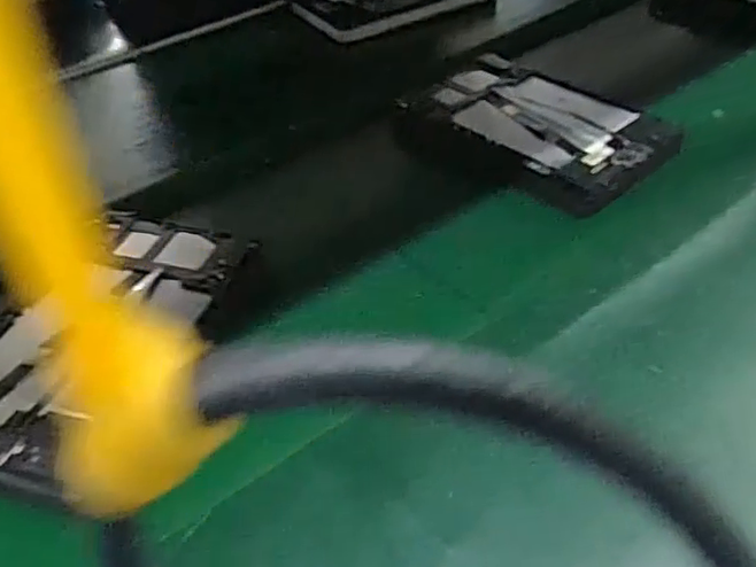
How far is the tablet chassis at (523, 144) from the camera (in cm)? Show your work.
Opposite edges: (409, 94), (637, 181)
Real size ≈ 23.2 cm
Size in the image = √((637 - 409)² + (181 - 94)²) = 244 px
Focal length ≈ 730 px
Depth = focal length × real size / size in the image = 730 × 23.2 / 244 = 69.4 cm
